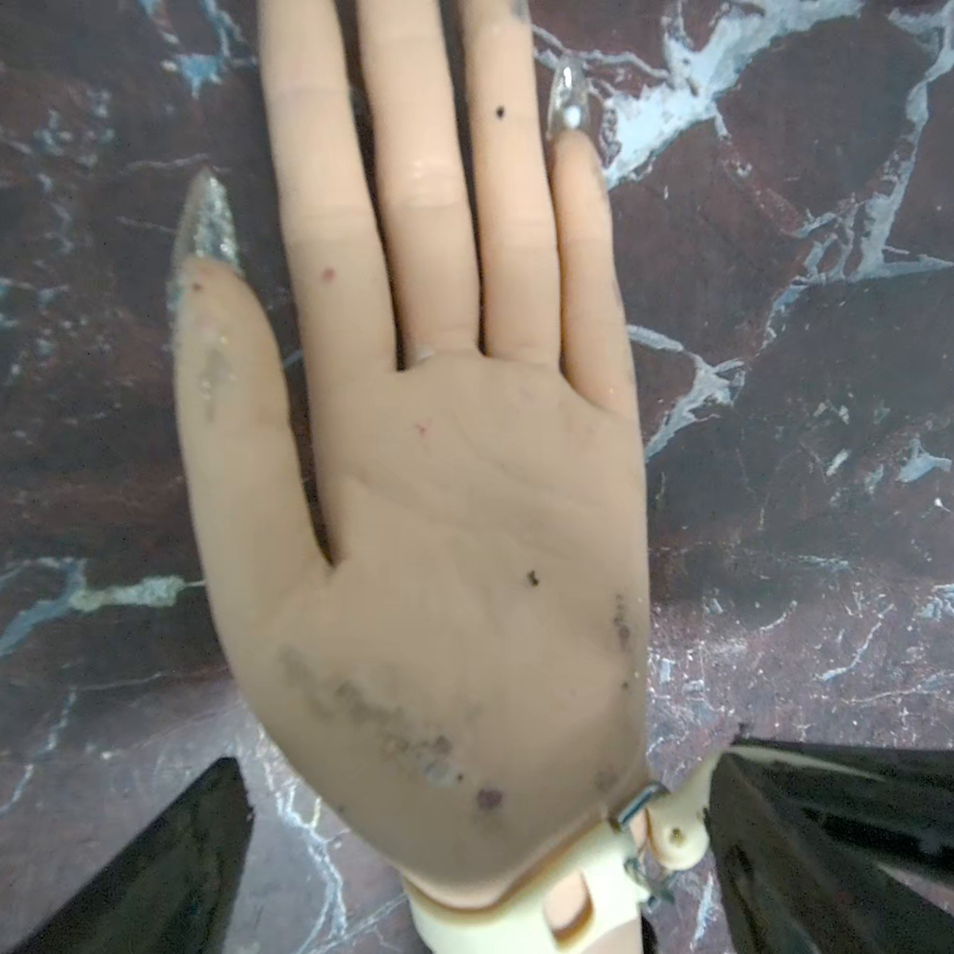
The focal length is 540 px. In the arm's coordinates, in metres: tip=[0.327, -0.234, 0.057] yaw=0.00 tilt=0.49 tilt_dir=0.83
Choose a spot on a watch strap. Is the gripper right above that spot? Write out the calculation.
Watch strap: pixel (529, 908)
Spot straight below the gripper: (475, 777)
Error right in the picture: about 0.008 m
Error up in the picture: about -0.023 m
Picture right, in the arm's axes = (cos(yaw), sin(yaw)) = (cos(0.00), sin(0.00)) = (1.000, 0.000)
Picture up, in the arm's axes = (-sin(yaw), cos(yaw)) = (0.000, 1.000)
Move = error right * picture right + error up * picture up = 0.008 * (1.000, 0.000) + (-0.023) * (0.000, 1.000) = (0.008, -0.023) m
New position = tip + move = (0.327, -0.234) + (0.008, -0.023) = (0.335, -0.257) m
Distance to move = sqrt(0.008^2 + (-0.023)^2) = 0.024 m
Lined up (within 0.02 m)? 0.024 >= 0.02, so no
